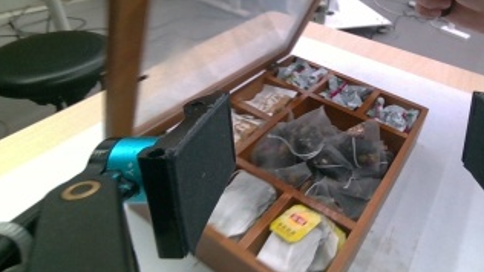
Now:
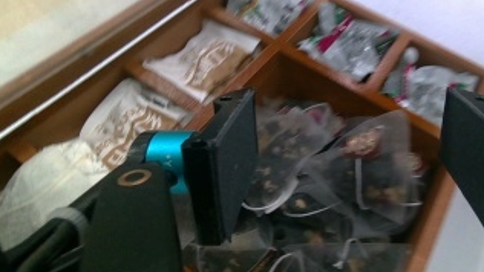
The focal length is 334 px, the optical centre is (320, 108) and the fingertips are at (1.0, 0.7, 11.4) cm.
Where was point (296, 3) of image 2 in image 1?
[315, 76]
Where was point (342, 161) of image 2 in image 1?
[345, 140]
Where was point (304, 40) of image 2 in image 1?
[321, 92]
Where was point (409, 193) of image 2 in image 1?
[381, 156]
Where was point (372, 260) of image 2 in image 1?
[362, 186]
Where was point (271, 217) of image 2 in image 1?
[309, 164]
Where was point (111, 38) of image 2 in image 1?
[220, 89]
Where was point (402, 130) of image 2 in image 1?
[375, 129]
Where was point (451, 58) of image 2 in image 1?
[403, 101]
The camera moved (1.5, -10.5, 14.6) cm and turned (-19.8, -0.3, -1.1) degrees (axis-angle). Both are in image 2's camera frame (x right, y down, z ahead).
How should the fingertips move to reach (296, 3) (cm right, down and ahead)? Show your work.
Match in image 1: (315, 76)
Lens distortion: small
With the camera's turn undone = (315, 76) rotated by (19.8, 0.3, 1.1) degrees = (318, -50)
Disparity in y = -50 - 3 = -53 px
Pixels from centre = -50 - 108 = -158 px
Depth = (focal length * move down - pixels from centre * move ahead) / disparity = (334 * (-10.5) - (-158) * 14.6) / (-53) = (-3507 - (-2306.8)) / (-53) = -1200.2 / (-53) = 22.6 cm
Right of the camera = (x - centre x) * depth / focal length = (296 - 320) * 22.6 / 334 = -1.6 cm
Down from the camera = (y - centre y) * depth / focal length = (3 - 108) * 22.6 / 334 = -7.1 cm
From the fingertips = (right, down, depth) - fingertips = (-1.6, -7.1, 22.6) - (1.0, 0.7, 11.4) = (-2.6, -7.8, 11.2) cm
Between the fingers? no
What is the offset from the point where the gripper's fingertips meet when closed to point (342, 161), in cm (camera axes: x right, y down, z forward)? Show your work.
Match in image 1: (345, 140)
Lens distortion: small
With the camera's turn undone = (345, 140) rotated by (19.8, 0.3, 1.1) degrees = (348, 23)
Disparity in y = 23 - 161 = -138 px
Pixels from centre = 23 - 108 = -85 px
Depth = (focal length * move down - pixels from centre * move ahead) / disparity = (334 * (-10.5) - (-85) * 14.6) / (-138) = (-3507 - (-1241)) / (-138) = -2266 / (-138) = 16.4 cm
Right of the camera = (x - centre x) * depth / focal length = (342 - 320) * 16.4 / 334 = 1.1 cm
Down from the camera = (y - centre y) * depth / focal length = (161 - 108) * 16.4 / 334 = 2.6 cm
From the fingertips = (right, down, depth) - fingertips = (1.1, 2.6, 16.4) - (1.0, 0.7, 11.4) = (0.1, 1.9, 5.0) cm
Between the fingers? no
